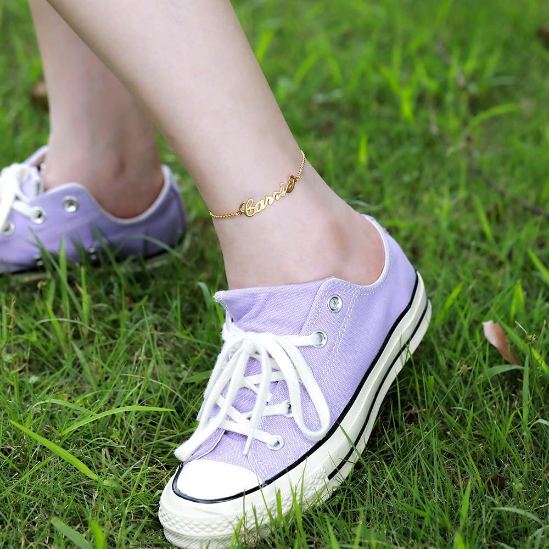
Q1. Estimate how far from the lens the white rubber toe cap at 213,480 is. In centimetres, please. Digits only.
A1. 63.9

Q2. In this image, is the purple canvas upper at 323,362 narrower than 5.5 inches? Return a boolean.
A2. True

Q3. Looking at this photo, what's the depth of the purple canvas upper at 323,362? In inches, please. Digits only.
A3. 26.7

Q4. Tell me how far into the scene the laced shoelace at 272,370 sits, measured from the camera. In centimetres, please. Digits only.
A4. 67.3

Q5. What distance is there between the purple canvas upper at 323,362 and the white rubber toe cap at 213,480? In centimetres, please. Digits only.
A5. 10.6

